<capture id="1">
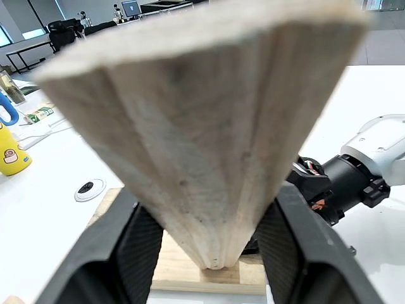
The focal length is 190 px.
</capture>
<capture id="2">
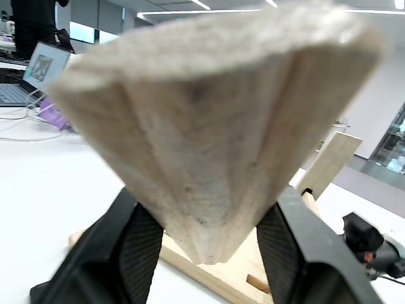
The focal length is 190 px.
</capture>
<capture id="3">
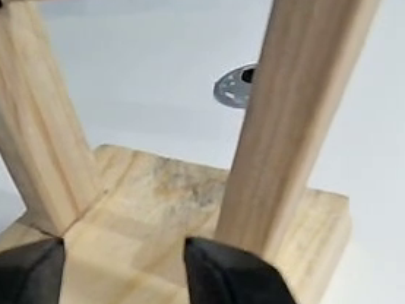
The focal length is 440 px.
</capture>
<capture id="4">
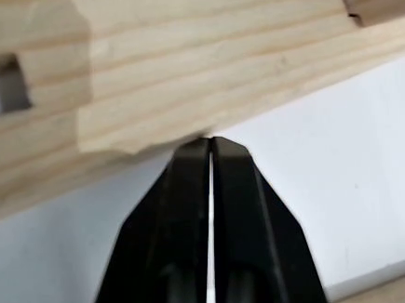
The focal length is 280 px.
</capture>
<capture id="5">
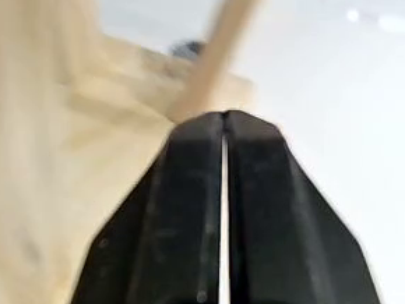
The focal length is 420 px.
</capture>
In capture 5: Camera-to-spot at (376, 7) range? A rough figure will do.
48 cm

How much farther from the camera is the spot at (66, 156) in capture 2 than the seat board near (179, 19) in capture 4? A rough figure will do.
39 cm

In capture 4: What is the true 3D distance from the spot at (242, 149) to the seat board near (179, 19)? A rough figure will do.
5 cm

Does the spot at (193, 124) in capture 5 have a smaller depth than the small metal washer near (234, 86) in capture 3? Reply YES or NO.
YES

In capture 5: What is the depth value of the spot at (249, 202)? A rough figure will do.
7 cm

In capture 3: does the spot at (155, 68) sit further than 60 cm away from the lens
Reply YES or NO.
NO

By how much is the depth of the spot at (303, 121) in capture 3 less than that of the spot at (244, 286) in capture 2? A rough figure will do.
13 cm

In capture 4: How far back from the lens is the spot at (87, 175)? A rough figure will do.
8 cm

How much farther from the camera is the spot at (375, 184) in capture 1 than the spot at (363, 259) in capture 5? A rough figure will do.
10 cm

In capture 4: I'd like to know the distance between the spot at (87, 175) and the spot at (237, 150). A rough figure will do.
4 cm

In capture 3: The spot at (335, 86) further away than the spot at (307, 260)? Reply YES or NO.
NO

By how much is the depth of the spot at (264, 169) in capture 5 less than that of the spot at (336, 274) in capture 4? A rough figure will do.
5 cm

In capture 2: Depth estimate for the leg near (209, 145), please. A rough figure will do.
4 cm

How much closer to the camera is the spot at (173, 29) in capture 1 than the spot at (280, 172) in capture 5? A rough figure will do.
3 cm

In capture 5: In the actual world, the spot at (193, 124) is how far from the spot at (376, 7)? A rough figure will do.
48 cm

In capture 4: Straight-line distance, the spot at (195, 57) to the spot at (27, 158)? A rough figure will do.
6 cm

